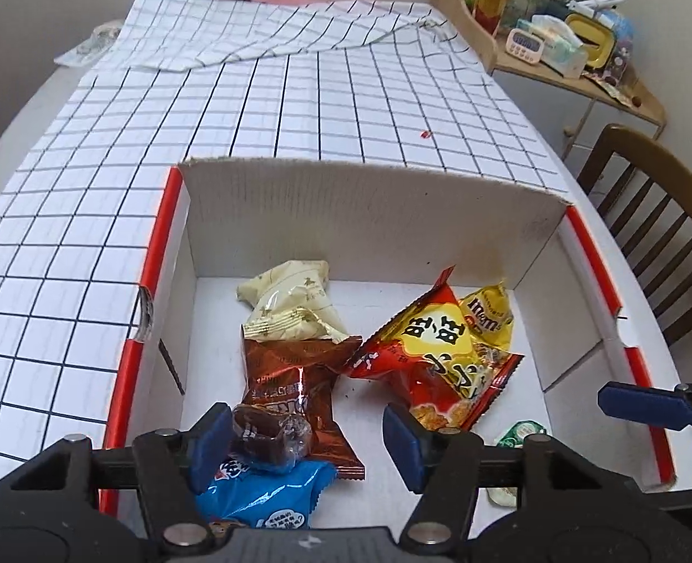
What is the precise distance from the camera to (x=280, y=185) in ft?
0.833

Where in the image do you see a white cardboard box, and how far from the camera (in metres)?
(368, 202), 0.272 metres

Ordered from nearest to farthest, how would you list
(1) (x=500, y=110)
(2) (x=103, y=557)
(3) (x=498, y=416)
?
(2) (x=103, y=557)
(3) (x=498, y=416)
(1) (x=500, y=110)

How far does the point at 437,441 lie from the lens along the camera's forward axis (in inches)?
4.00

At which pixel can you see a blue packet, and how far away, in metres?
[268,491], 0.181 metres

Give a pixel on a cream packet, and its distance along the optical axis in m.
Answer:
(289, 297), 0.251 m

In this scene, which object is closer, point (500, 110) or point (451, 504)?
point (451, 504)

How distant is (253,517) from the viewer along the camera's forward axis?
0.172 m

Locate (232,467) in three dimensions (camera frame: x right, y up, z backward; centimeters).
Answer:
(-5.8, -9.6, -19.4)

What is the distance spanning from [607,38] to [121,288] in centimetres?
118.0

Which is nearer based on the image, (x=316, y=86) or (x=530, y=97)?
(x=316, y=86)

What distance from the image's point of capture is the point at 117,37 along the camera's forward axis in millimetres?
582

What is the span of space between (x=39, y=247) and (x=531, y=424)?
1.405 feet

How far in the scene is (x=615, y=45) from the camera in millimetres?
792

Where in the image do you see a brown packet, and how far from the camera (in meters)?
(296, 380), 0.218 meters

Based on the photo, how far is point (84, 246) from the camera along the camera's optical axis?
31.1 cm

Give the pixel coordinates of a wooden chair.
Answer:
(668, 236)

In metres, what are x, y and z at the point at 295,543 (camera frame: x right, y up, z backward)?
(-0.007, -0.040, -0.055)

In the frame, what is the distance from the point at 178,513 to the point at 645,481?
243 mm

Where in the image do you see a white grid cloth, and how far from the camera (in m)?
(256, 104), 0.486 m

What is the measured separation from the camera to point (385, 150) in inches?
18.08

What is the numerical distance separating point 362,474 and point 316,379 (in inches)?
2.36

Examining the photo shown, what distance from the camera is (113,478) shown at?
0.264ft
